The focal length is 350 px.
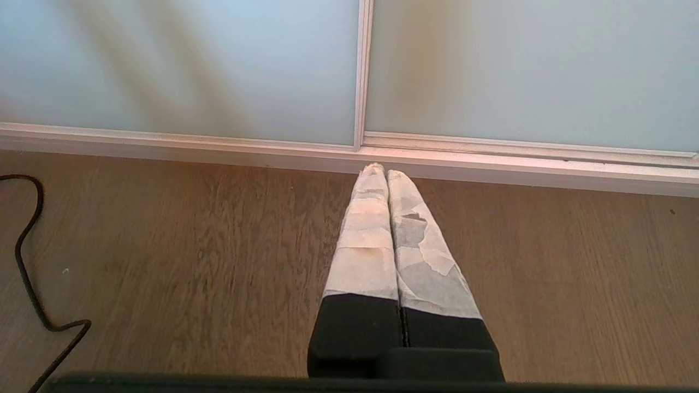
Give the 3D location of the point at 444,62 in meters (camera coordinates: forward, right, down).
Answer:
(0.528, 0.140, -0.203)

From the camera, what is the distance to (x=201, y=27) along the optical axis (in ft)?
1.656

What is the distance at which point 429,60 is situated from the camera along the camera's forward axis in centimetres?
52.8

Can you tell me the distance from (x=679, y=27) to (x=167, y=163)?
93.2cm

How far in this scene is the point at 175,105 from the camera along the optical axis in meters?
0.661

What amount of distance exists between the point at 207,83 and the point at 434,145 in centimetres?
43.9

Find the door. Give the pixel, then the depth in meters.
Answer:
[190,66], 0.574 meters

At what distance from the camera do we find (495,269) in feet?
2.338

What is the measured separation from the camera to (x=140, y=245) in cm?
72.1

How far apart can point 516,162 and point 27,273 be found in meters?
1.015

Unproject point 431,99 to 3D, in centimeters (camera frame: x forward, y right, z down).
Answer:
(59.7, 13.7, -16.7)

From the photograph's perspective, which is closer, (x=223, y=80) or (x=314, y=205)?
(x=223, y=80)

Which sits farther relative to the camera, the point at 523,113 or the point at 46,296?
the point at 46,296

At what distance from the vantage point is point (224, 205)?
76.4cm

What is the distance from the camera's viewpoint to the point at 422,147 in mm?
716

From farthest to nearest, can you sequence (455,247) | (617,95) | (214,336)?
(455,247)
(214,336)
(617,95)

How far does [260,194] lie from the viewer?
2.549ft

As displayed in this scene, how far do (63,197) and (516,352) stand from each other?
988mm
